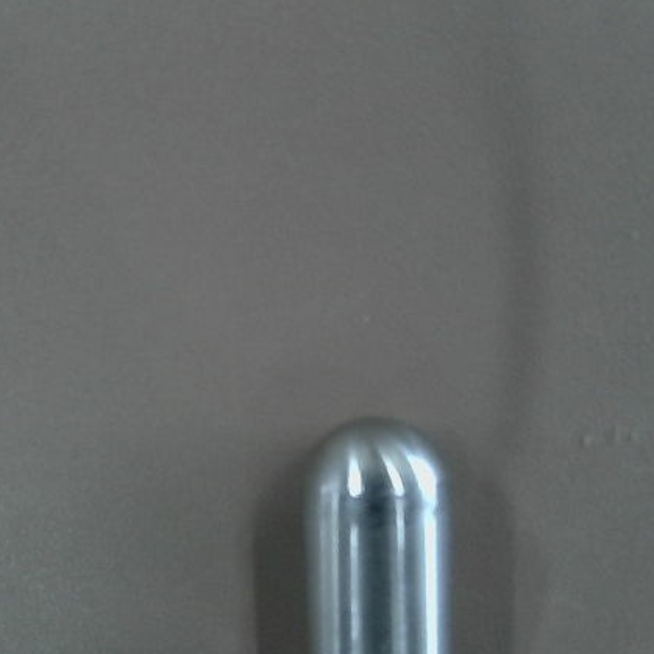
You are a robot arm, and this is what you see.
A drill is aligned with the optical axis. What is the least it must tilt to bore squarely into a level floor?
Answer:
10 degrees
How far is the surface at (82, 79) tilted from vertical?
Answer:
90 degrees
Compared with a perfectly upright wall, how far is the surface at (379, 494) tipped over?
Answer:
64 degrees
